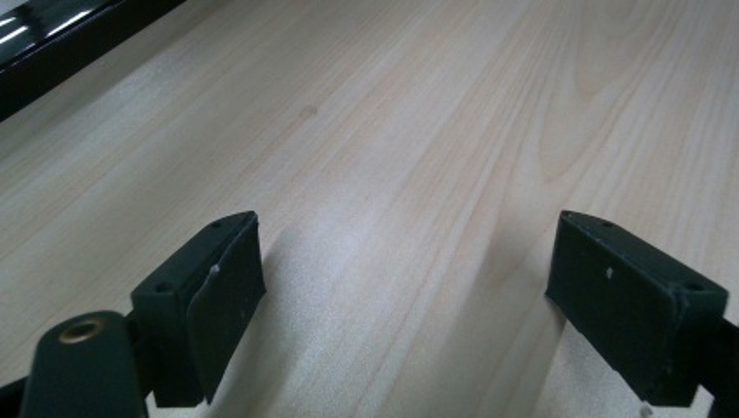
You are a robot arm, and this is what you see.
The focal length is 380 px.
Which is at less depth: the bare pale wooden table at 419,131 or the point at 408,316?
The point at 408,316
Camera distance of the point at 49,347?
5.3 cm
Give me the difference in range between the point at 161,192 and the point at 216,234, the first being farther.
3.9 cm
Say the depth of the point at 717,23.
15.9 cm
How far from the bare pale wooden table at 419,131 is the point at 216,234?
7.7 cm
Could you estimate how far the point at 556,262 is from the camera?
8.6 cm
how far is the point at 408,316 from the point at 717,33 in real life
17.7 cm
